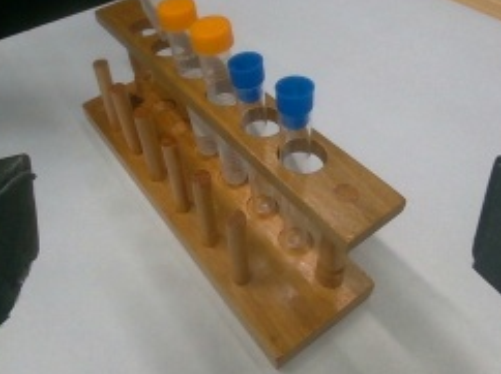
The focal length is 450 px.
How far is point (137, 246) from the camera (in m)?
0.280
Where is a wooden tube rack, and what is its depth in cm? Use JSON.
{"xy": [290, 290], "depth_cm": 23.7}
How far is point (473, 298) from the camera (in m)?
0.242
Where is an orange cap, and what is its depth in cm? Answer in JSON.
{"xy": [210, 29], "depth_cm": 21.5}
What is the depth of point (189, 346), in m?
0.235
